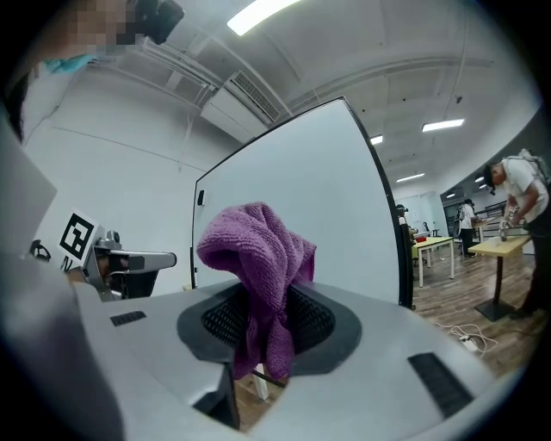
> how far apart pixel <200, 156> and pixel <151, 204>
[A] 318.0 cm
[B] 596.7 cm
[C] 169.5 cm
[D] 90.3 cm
D
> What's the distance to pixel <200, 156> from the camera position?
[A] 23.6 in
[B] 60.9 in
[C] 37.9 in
B
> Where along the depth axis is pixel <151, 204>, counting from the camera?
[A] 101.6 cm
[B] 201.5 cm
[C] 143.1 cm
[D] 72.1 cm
A
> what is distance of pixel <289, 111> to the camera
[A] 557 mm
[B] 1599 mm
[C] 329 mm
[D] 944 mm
B
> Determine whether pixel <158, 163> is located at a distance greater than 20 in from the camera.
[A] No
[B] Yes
B
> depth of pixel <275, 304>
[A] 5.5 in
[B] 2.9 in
B
